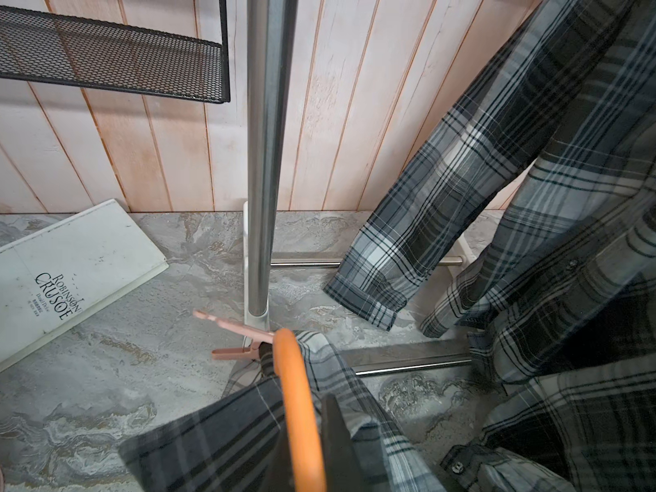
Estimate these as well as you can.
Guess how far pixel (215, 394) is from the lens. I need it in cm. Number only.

31.8

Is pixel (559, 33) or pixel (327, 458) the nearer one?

pixel (327, 458)

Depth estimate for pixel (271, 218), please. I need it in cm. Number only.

20.9

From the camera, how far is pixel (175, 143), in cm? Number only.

39.2

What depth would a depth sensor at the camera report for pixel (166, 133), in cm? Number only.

37.9

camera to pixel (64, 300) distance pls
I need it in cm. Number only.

32.1

